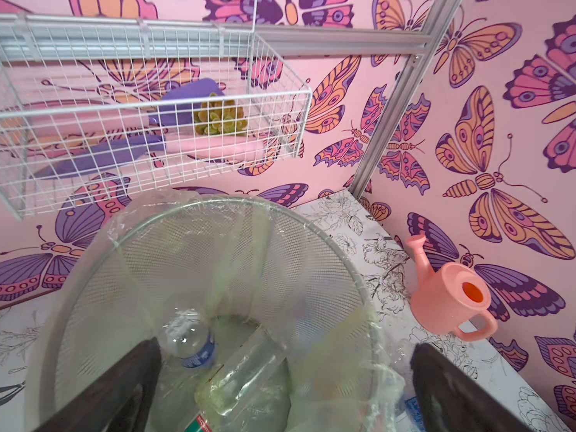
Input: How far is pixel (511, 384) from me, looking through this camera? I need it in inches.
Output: 20.9 in, roughly.
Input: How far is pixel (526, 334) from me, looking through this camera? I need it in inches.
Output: 21.8 in, roughly.
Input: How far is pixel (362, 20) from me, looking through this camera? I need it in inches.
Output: 18.2 in, roughly.
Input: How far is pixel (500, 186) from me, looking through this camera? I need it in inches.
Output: 20.6 in, roughly.
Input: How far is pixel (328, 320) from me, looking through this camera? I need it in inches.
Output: 12.5 in, roughly.
